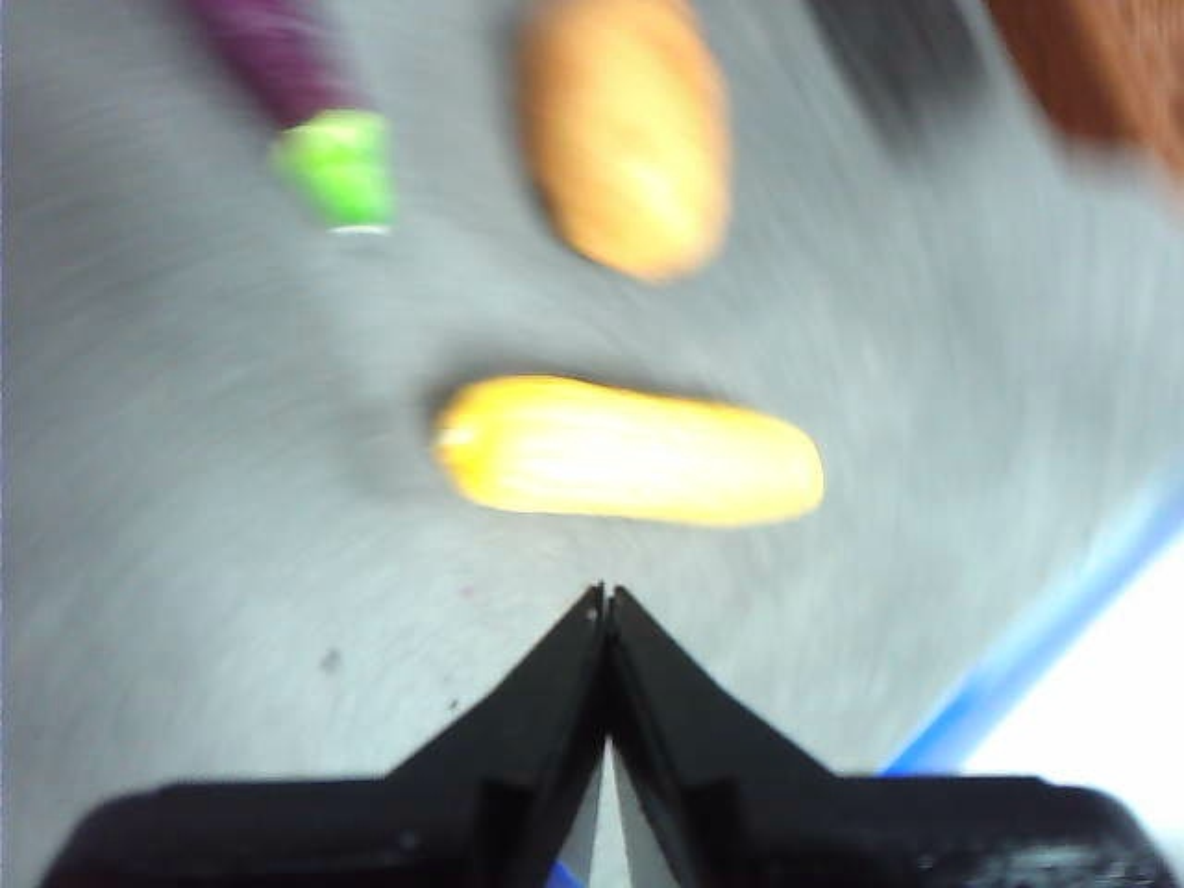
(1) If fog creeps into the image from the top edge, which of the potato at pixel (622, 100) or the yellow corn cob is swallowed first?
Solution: the potato
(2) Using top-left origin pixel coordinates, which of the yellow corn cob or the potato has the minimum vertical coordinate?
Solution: the potato
